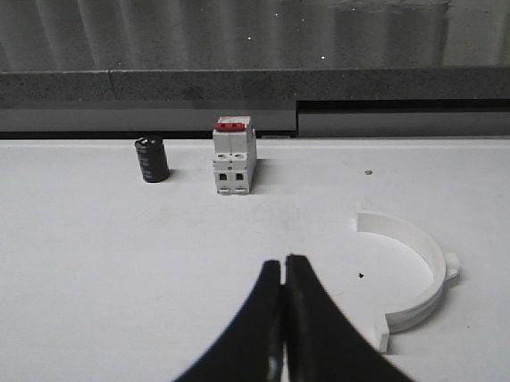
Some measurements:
If the dark cylinder @ (153, 157) tows the red-topped switch @ (234, 157) behind it, which way is the pair heading in the image, left or right?
Answer:
Left.
If the image is split into two equal columns numbered 0 and 1 from the right, which holds the dark cylinder @ (153, 157), column 0 or column 1?
Answer:
Column 1.
